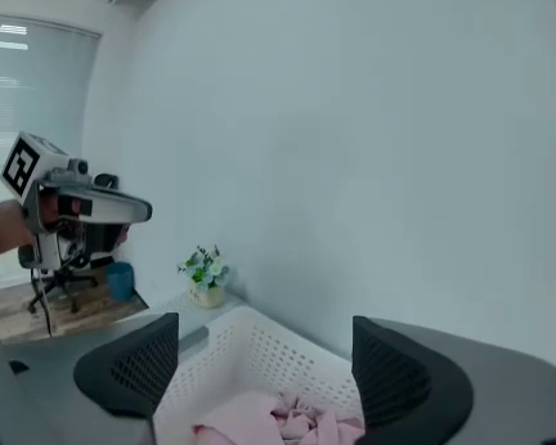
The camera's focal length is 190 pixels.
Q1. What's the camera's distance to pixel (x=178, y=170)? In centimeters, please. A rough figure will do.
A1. 75

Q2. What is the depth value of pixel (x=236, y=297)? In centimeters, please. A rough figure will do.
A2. 66

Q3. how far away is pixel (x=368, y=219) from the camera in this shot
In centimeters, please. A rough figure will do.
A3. 45

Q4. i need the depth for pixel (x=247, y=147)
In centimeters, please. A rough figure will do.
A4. 59

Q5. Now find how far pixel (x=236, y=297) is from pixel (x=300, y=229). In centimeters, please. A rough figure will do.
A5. 35

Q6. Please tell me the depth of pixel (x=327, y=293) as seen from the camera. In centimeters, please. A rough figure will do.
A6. 52

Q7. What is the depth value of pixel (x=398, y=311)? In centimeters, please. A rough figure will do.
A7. 43

